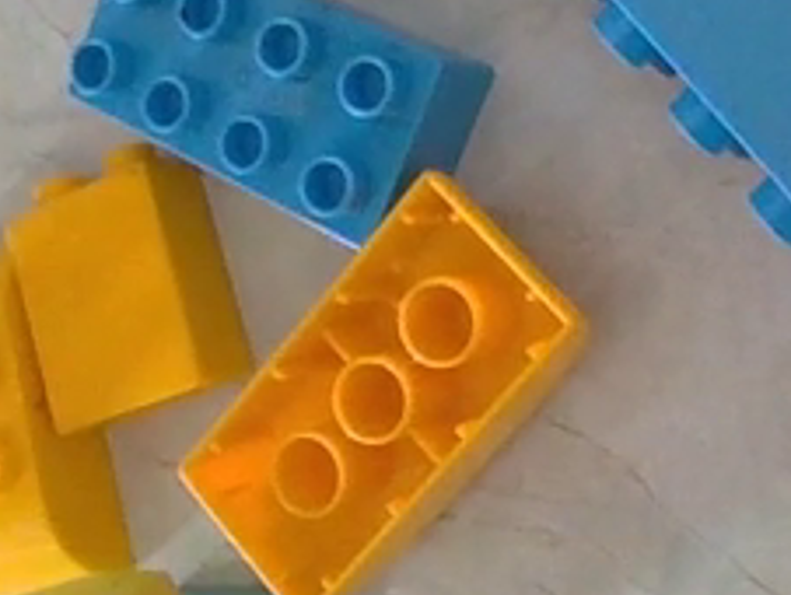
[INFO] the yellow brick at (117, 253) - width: 1.4 in
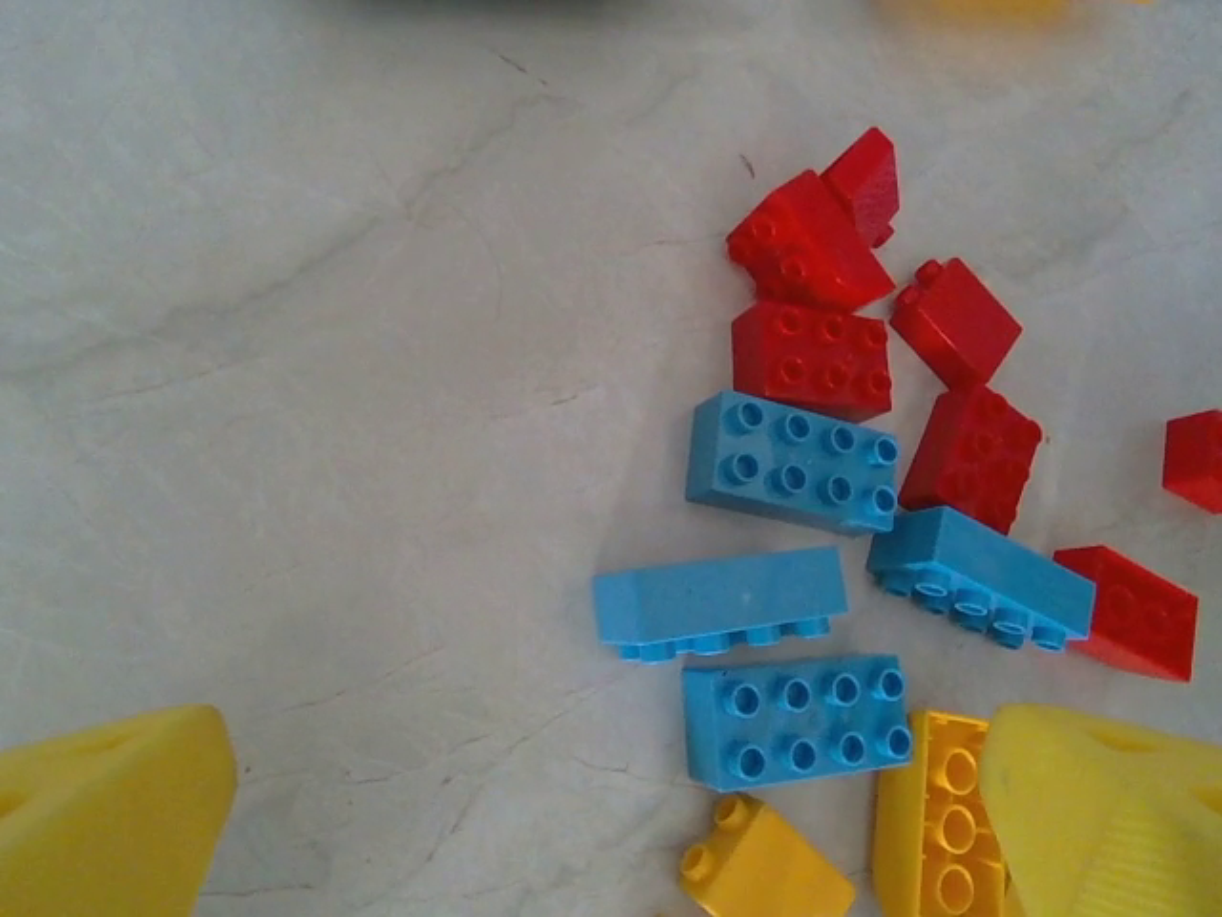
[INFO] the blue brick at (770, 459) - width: 1.3 in
